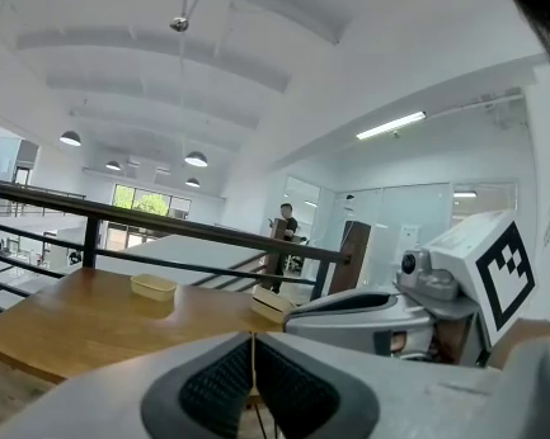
> What's the camera's distance to the surface at x=165, y=284?
around 634 mm
> Depth of the surface at x=228, y=175 from the viewer?
around 5382 mm
> Is the surface at x=347, y=326 located more distant from the camera compared to the surface at x=146, y=336?
no
> Checking: how far is the surface at x=277, y=69 from my camera right now?
around 2728 mm
